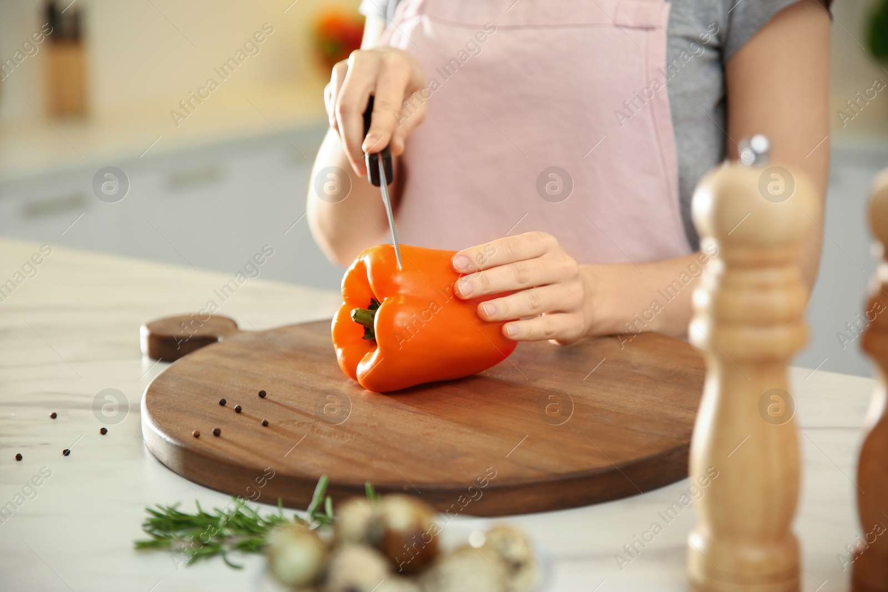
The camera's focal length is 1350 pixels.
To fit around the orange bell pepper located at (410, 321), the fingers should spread 8.5 centimeters.
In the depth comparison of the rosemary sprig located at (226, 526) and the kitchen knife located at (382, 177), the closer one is the rosemary sprig.
